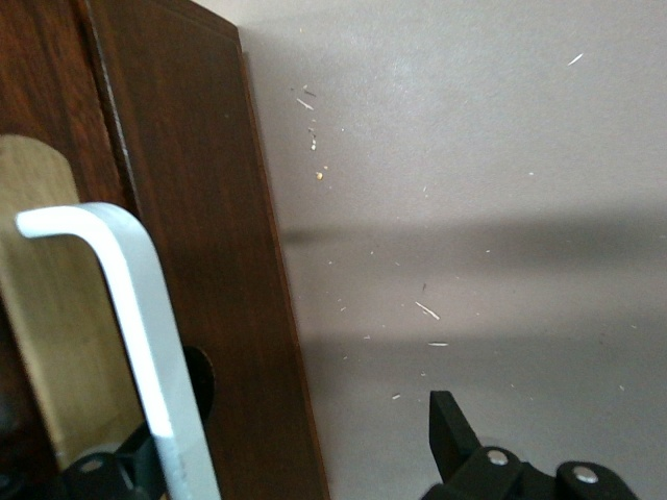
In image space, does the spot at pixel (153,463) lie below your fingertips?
Yes
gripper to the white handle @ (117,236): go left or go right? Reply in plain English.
Left!
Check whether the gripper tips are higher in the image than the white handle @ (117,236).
No
